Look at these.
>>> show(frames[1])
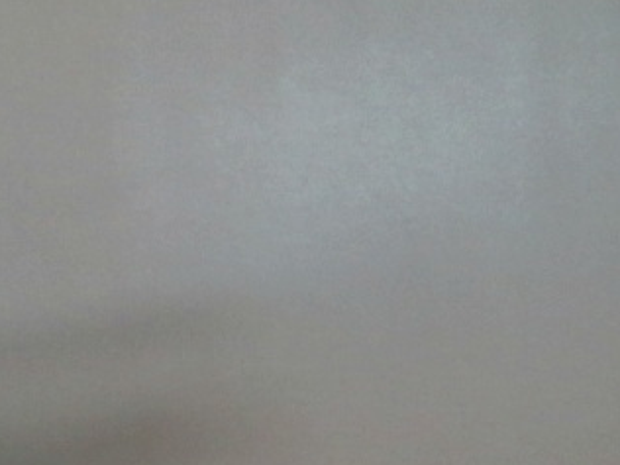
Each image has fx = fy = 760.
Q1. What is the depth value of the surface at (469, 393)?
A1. Approx. 63.7cm.

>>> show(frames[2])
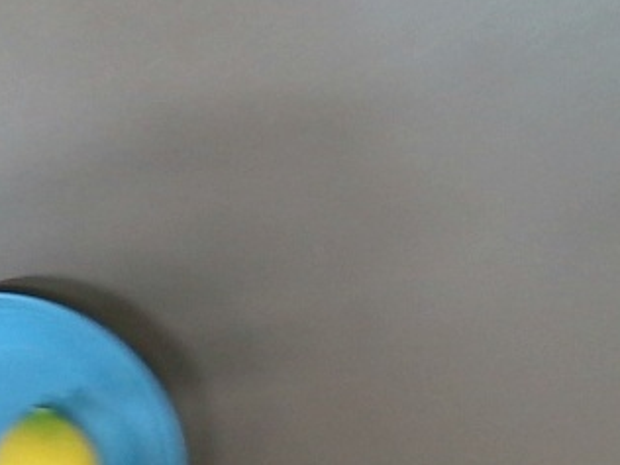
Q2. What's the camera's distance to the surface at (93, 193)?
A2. Approx. 41.5cm.

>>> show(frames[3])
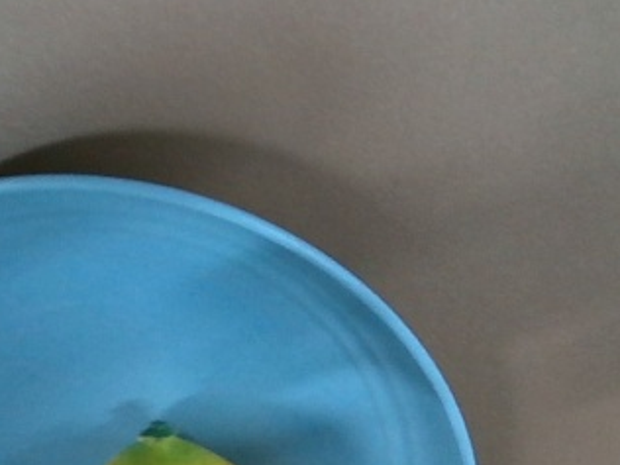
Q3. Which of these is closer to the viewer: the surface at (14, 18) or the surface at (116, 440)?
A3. The surface at (14, 18).

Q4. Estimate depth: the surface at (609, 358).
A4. Approx. 21.1cm.

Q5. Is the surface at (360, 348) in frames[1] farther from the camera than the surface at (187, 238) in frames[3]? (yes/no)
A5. Yes.

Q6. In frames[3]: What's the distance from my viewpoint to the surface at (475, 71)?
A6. Approx. 18.4cm.

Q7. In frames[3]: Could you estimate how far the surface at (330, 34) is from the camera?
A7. Approx. 18.0cm.

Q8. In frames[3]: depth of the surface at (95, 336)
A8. Approx. 19.9cm.

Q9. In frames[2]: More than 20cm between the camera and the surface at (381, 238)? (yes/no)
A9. Yes.

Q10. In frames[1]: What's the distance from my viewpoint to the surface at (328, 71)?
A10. Approx. 62.1cm.

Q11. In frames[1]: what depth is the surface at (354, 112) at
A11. Approx. 62.4cm.

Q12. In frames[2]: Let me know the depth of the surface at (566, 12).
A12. Approx. 37.9cm.

